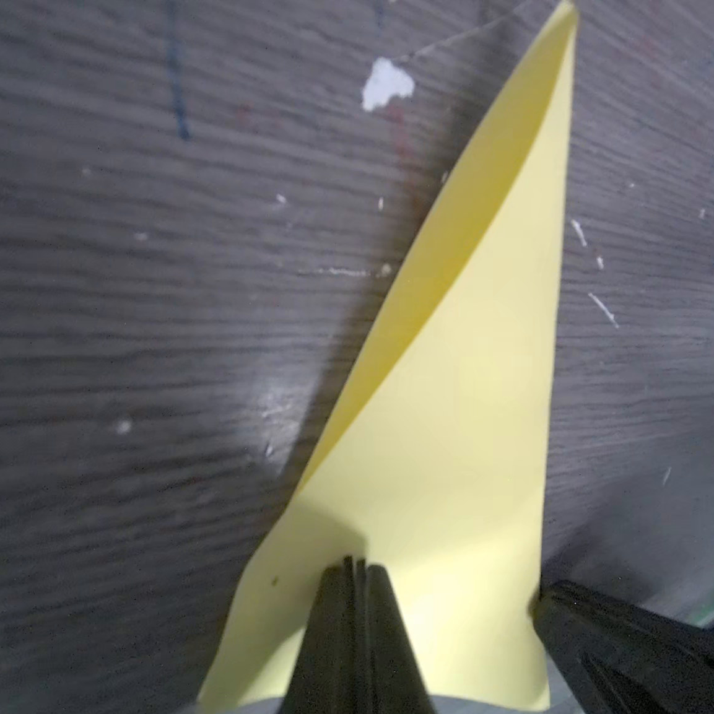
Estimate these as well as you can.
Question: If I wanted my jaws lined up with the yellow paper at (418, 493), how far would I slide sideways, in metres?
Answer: 0.017 metres to the right

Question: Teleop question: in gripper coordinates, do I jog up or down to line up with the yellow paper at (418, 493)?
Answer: Up

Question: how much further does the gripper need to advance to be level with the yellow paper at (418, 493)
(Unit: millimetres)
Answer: Roughly 5 millimetres

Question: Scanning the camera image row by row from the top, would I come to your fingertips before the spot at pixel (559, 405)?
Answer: No

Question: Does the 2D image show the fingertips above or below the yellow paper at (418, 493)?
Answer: Below

